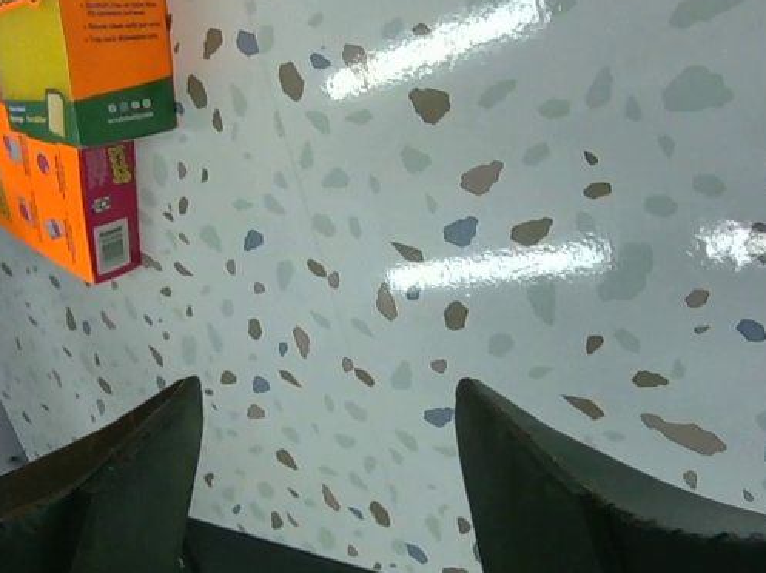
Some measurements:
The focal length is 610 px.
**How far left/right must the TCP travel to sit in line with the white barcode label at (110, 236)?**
left: 148 mm

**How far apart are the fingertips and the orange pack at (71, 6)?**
247 mm

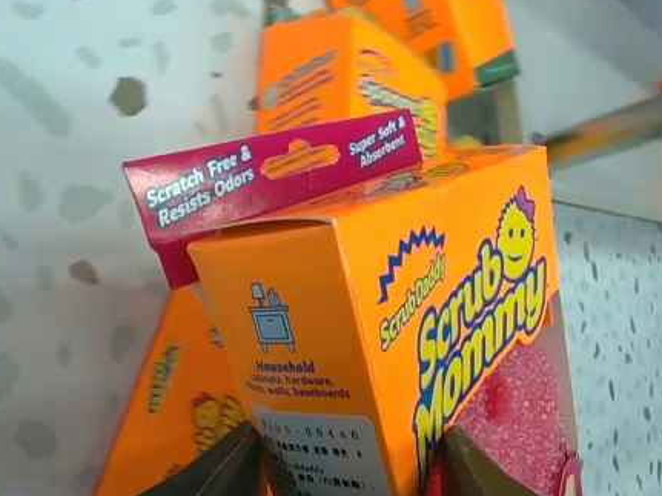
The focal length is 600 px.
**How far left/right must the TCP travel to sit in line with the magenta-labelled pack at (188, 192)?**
left: 32 mm

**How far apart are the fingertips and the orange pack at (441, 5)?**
254 mm

